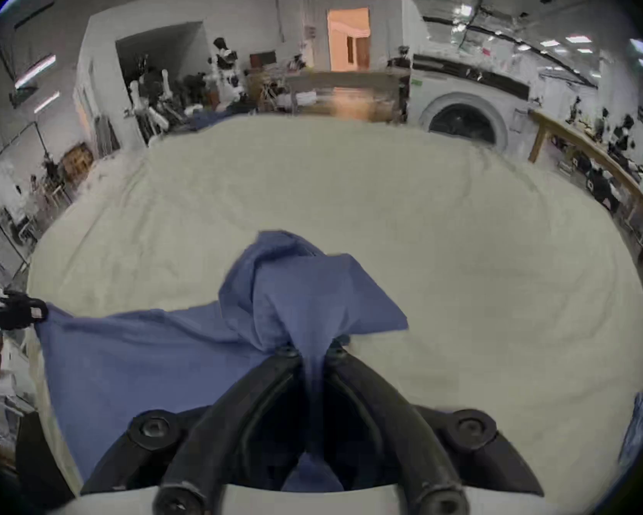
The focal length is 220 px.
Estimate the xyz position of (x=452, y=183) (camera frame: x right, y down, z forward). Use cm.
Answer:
(24.5, -13.4, 34.5)

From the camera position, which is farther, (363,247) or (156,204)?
(156,204)

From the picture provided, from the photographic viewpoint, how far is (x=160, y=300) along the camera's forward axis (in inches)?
8.60

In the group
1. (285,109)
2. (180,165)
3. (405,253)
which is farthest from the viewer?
(285,109)

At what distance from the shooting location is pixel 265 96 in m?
3.540

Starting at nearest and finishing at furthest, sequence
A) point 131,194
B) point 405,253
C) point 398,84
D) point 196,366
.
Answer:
point 196,366 → point 405,253 → point 131,194 → point 398,84

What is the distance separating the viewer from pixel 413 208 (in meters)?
0.300

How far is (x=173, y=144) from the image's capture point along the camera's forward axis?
0.674 meters

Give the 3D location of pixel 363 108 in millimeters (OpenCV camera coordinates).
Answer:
(325, -1093, 1353)

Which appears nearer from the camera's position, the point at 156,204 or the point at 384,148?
the point at 156,204

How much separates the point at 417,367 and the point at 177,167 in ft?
2.208

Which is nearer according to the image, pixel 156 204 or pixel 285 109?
pixel 156 204

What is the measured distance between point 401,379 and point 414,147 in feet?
1.647

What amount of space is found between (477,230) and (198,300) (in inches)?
14.72

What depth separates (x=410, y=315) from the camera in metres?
0.196

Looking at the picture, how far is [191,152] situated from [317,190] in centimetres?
50.2

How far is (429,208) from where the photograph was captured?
0.975 ft

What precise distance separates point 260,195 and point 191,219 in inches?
4.88

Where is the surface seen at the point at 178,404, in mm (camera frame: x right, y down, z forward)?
(-136, 146, 152)

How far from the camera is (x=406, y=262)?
23.7 cm

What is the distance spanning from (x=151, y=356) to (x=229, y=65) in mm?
4030

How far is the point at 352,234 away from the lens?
0.271 m

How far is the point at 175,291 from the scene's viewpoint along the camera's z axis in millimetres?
227
